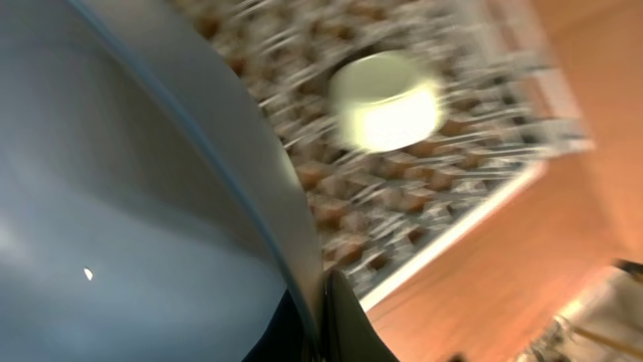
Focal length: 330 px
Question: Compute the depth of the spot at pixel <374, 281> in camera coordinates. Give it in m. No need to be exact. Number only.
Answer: 0.41

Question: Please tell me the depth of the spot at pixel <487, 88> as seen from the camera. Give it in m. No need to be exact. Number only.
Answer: 0.43

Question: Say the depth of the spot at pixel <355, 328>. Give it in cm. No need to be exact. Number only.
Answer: 7

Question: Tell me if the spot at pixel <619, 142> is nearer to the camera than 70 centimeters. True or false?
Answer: True.

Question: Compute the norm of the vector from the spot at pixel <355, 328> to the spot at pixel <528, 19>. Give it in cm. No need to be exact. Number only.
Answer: 47

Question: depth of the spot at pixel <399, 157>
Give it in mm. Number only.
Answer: 415

